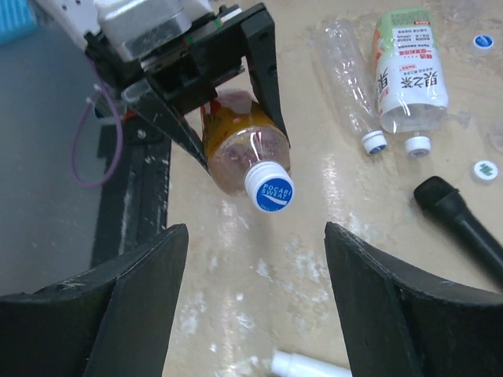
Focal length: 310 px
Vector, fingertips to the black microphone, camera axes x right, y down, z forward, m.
(0.220, -0.012, 0.224)
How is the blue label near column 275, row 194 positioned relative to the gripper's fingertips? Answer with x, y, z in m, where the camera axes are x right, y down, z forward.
(0.013, -0.017, 0.051)
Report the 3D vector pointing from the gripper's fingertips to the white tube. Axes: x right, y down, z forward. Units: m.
(0.035, 0.176, 0.197)
